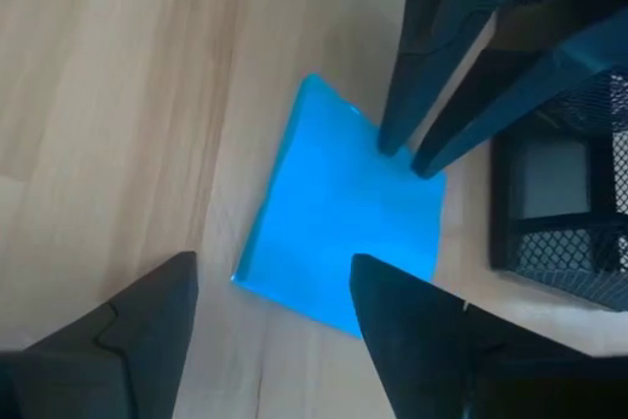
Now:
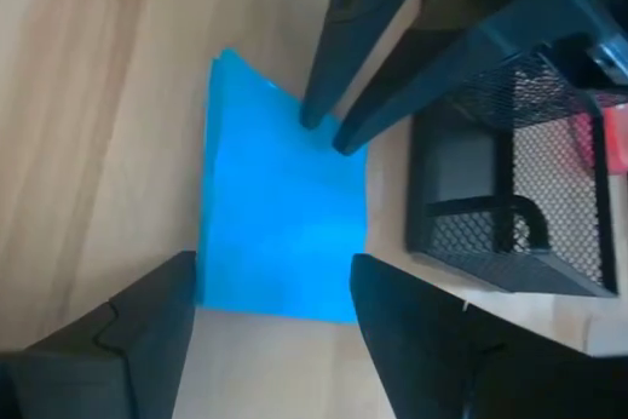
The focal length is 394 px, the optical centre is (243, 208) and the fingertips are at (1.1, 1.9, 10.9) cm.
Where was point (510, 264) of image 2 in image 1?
[612, 284]
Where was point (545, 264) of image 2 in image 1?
out of view
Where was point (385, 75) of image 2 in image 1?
[460, 99]
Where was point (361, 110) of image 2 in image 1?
[438, 137]
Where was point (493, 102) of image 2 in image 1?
[586, 108]
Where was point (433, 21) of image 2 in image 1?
[511, 42]
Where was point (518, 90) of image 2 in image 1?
[615, 94]
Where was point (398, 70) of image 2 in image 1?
[475, 97]
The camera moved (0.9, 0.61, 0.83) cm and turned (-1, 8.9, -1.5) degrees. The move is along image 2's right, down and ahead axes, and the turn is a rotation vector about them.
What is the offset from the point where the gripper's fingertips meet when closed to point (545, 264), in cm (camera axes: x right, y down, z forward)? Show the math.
Match in image 1: out of view, so can't triangulate
Estimated depth ≈ 15.9 cm
Right of the camera ≈ 12.4 cm
Down from the camera ≈ 2.3 cm
Offset = (right, down, depth) - fingertips = (12.4, 2.3, 15.9) - (1.1, 1.9, 10.9) = (11.3, 0.4, 5.0) cm
Between the fingers? no
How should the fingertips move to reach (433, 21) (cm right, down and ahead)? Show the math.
Match in image 1: (511, 42)
Lens distortion: small
With the camera's turn undone = (511, 42) rotated by (1, -8.9, 1.5) degrees = (435, 54)
Parallax in y = 54 - 21 = 33 px
Pixels from centre = 54 - 208 = -154 px
Depth = (focal length × move down - pixels from centre × move ahead) / parallax = (394 × 0.61 - (-154) × 0.83) / 33 = (240.34 - (-127.82)) / 33 = 368.16 / 33 = 11.2 cm
Right of the camera = (x - centre x) × depth / focal length = (433 - 243) × 11.2 / 394 = 5.4 cm
Down from the camera = (y - centre y) × depth / focal length = (21 - 208) × 11.2 / 394 = -5.3 cm
Offset = (right, down, depth) - fingertips = (5.4, -5.3, 11.2) - (1.1, 1.9, 10.9) = (4.3, -7.2, 0.3) cm
Between the fingers? no
